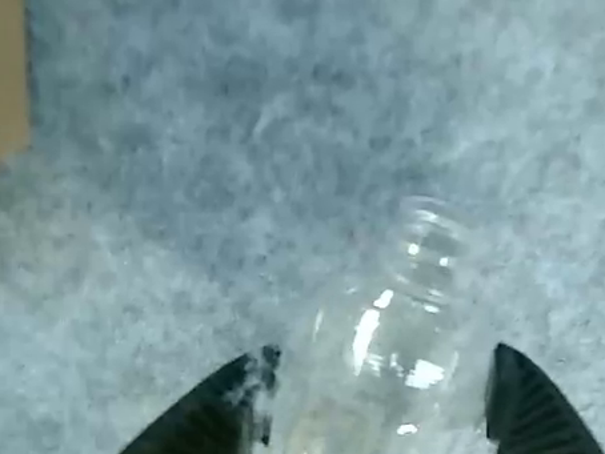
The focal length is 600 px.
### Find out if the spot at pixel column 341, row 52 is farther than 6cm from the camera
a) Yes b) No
a)

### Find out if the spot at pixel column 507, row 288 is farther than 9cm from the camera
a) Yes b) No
a)

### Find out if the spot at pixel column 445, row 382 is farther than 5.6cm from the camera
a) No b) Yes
b)

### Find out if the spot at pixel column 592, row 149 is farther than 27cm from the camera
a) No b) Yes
a)

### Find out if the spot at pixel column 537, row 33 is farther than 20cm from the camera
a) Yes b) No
b)

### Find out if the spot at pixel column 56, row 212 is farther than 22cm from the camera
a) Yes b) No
b)

